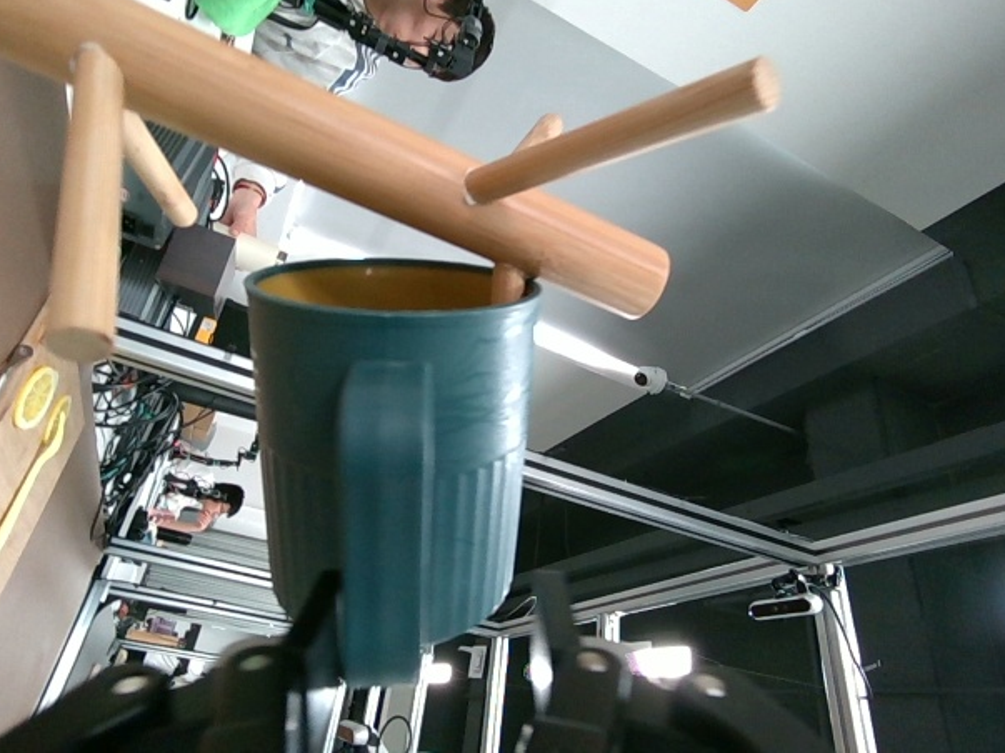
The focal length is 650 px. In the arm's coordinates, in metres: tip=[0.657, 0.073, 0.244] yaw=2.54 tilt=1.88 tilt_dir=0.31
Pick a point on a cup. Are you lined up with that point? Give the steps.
Cup: at (455, 453)
Spot straight below the gripper: (444, 604)
Error right in the image ≈ 0.039 m
Error up in the image ≈ -0.017 m (measured parallel to the ground, though from here the point appears above the landing spot)
Image right, in the arm's axes = (cos(yaw), sin(yaw)) = (cos(2.54), sin(2.54)) = (-0.824, 0.566)
Image up, in the arm's axes = (-sin(yaw), cos(yaw)) = (-0.566, -0.824)
Move = error right * image right + error up * image up = 0.039 * (-0.824, 0.566) + (-0.017) * (-0.566, -0.824) = (-0.023, 0.036) m
New position = tip + move = (0.657, 0.073) + (-0.023, 0.036) = (0.634, 0.109) m
Distance to move = sqrt((-0.023)^2 + 0.036^2) = 0.043 m
Lined up (within 0.02 m)? 0.043 >= 0.02, so no
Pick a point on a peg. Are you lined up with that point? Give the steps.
Peg: at (622, 129)
Spot straight below the gripper: (444, 604)
Error right in the image ≈ 0.105 m
Error up in the image ≈ -0.059 m (measured parallel to the ground, though from here the point appears above the landing spot)
Image right, in the arm's axes = (cos(yaw), sin(yaw)) = (cos(2.54), sin(2.54)) = (-0.824, 0.566)
Image up, in the arm's axes = (-sin(yaw), cos(yaw)) = (-0.566, -0.824)
Move = error right * image right + error up * image up = 0.105 * (-0.824, 0.566) + (-0.059) * (-0.566, -0.824) = (-0.053, 0.108) m
New position = tip + move = (0.657, 0.073) + (-0.053, 0.108) = (0.604, 0.181) m
Distance to move = sqrt((-0.053)^2 + 0.108^2) = 0.120 m
Lined up (within 0.02 m)? 0.120 >= 0.02, so no
